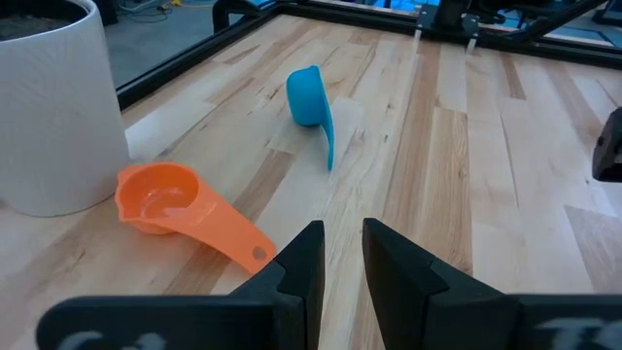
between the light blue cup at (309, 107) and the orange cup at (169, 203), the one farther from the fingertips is the light blue cup.
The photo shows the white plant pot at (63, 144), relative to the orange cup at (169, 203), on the left.
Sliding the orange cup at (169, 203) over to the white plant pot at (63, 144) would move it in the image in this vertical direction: up.
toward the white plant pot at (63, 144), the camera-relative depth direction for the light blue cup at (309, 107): closer
